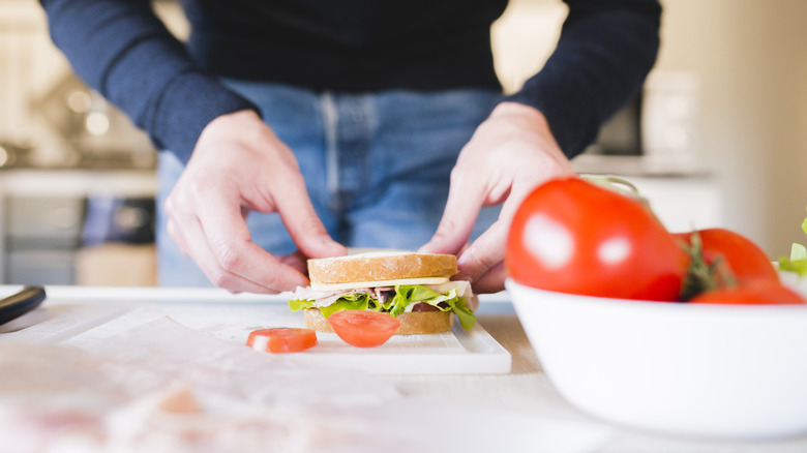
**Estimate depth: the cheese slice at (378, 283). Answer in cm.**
approximately 57.6 cm

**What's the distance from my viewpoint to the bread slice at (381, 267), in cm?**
approximately 57.5 cm

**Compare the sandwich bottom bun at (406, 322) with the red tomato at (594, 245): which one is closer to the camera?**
the red tomato

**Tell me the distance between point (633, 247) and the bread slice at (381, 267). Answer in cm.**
approximately 22.8 cm

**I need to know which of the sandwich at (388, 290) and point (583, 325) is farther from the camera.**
the sandwich at (388, 290)

